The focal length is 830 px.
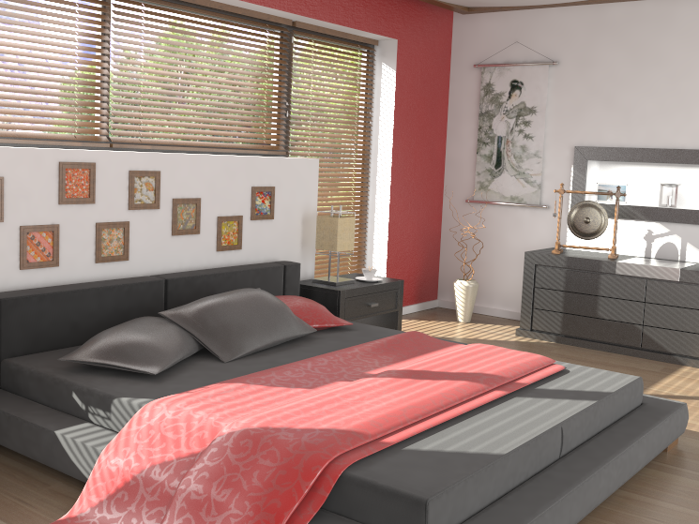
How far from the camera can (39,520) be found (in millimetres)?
2702

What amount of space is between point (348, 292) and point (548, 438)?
2.29 metres

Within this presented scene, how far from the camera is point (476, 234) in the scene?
677 cm

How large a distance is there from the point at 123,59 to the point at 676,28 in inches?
147

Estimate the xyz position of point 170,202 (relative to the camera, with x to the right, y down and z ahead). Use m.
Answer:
(-0.96, -0.32, 4.41)

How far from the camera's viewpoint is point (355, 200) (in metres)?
6.21

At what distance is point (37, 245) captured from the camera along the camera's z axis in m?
3.79

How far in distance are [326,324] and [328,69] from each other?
7.34 feet

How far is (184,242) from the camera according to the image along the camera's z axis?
14.8ft

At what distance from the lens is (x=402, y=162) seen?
6372 mm

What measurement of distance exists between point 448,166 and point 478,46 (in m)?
0.99

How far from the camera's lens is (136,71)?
4.54 m

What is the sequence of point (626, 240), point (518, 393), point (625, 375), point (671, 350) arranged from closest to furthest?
point (518, 393)
point (625, 375)
point (671, 350)
point (626, 240)

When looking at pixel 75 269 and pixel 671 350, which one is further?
pixel 671 350

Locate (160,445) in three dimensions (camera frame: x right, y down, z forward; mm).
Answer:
(-618, 602, 2724)

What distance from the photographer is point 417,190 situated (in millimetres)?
6579

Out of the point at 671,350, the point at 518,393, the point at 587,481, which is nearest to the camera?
the point at 587,481

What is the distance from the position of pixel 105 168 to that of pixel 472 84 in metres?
3.56

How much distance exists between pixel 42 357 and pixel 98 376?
0.40 meters

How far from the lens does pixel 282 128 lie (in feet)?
18.1

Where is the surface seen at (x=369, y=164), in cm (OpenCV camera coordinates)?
(15, -75, 636)
